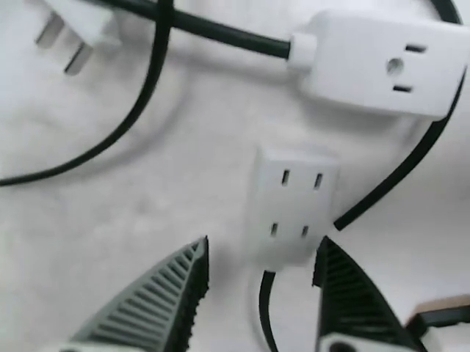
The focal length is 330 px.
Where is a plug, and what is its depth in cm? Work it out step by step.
Pixel: (385, 65)
Opposite edges: (372, 110), (384, 17)
Size in pixels = sqrt((384 - 372)**2 + (110 - 17)**2) = 94 px
Actual size ~ 2.8 cm
Distance from the camera = focal length * actual size / size in pixels = 330 * 2.8 / 94 = 9.8 cm
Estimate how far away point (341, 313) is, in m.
0.081
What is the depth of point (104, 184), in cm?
14.0
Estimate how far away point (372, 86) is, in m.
0.105
